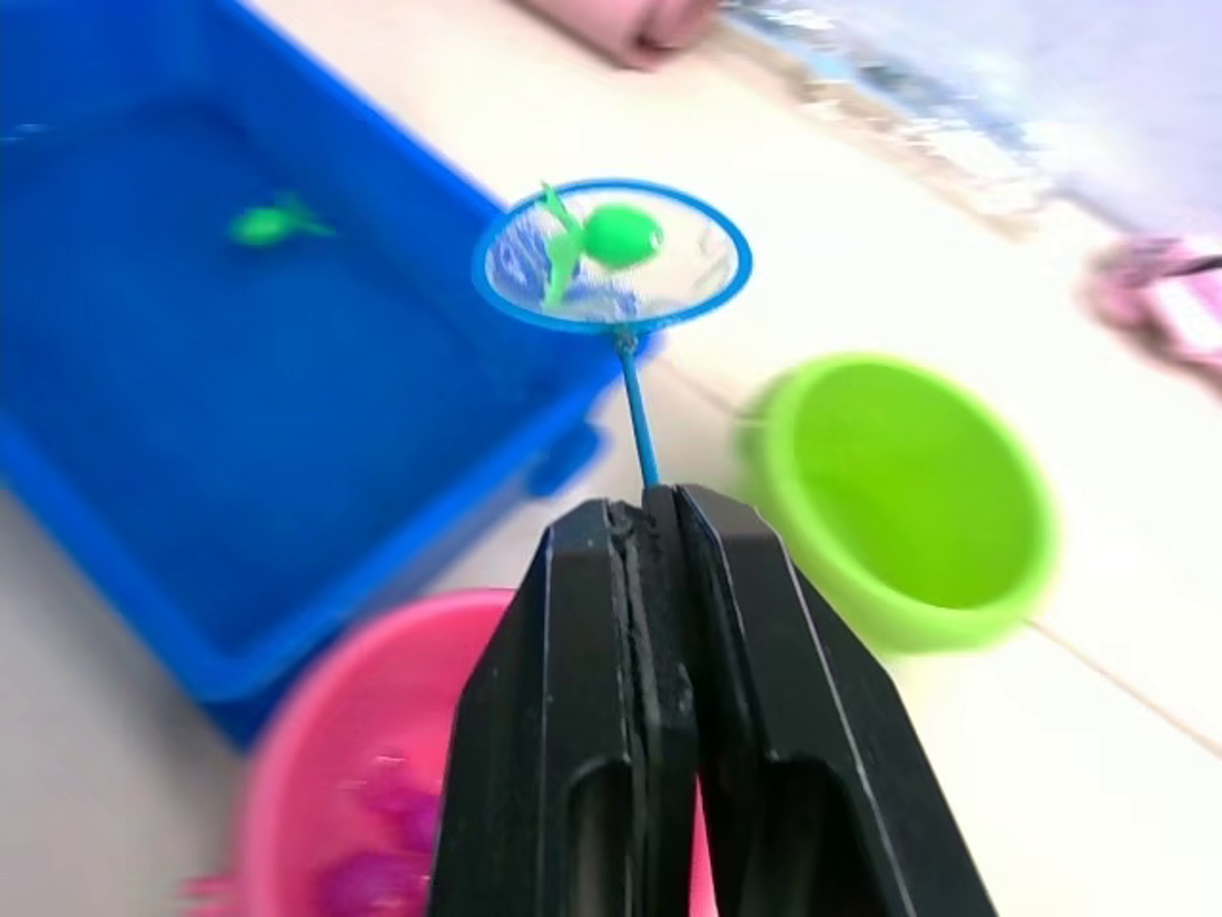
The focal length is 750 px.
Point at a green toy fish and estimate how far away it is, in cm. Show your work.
Pixel: (260, 228)
Edge pixels: (230, 229), (311, 215)
Apparent size = sqrt((311 - 230)^2 + (229 - 215)^2) = 82 px
Real size ≈ 3.6 cm
Depth = focal length * real size / apparent size = 750 * 3.6 / 82 = 32.9 cm
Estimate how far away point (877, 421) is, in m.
0.31
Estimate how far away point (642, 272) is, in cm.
20.9
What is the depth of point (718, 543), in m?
0.07
